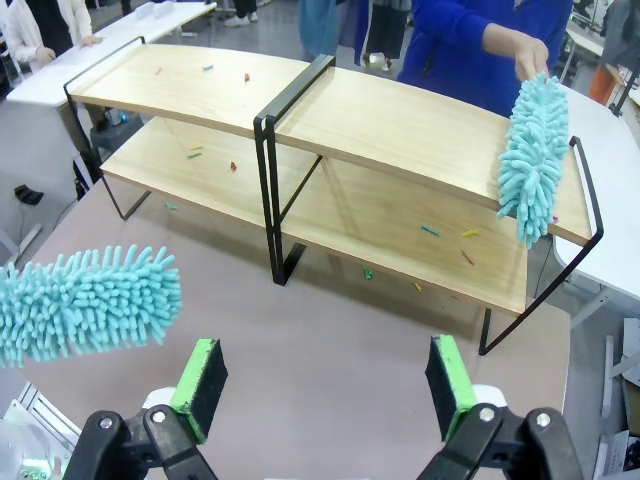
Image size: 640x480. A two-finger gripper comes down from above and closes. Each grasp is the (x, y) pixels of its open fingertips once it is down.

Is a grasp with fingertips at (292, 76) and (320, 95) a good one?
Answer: Yes

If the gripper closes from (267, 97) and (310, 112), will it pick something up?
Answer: Yes

